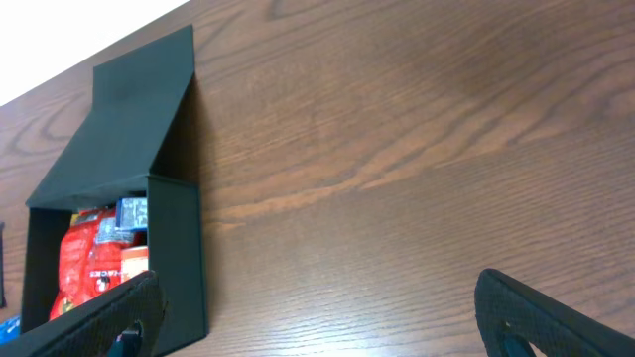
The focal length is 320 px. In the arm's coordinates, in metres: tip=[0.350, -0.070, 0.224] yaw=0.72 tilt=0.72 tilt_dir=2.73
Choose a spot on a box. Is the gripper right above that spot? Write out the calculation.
Box: at (106, 169)
Where the gripper would land: (400, 261)
Offset right in the image ≈ -0.320 m
Offset up in the image ≈ 0.100 m
Image right, in the arm's axes = (cos(yaw), sin(yaw)) = (cos(0.72), sin(0.72)) = (0.752, 0.659)
Image up, in the arm's axes = (-sin(yaw), cos(yaw)) = (-0.659, 0.752)
Move = offset right × image right + offset up × image up = -0.320 × (0.752, 0.659) + 0.100 × (-0.659, 0.752) = (-0.307, -0.136) m
Goal = tip + move = (0.350, -0.070) + (-0.307, -0.136) = (0.043, -0.206) m
Length of the move = √((-0.307)² + (-0.136)²) = 0.336 m
Lined up (within 0.02 m)? 0.336 ≥ 0.02, so no
